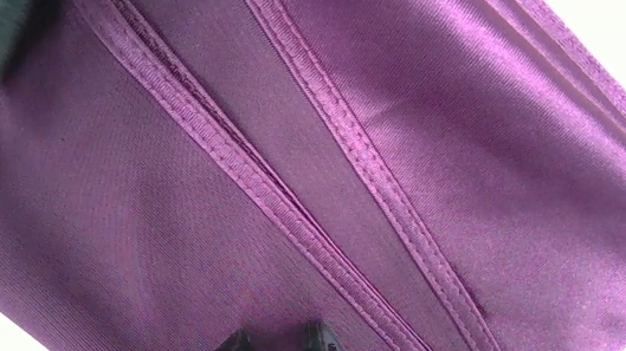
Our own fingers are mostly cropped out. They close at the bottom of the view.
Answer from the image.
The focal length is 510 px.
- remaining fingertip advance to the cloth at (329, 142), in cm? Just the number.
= 2.7
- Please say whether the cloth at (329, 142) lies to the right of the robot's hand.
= yes
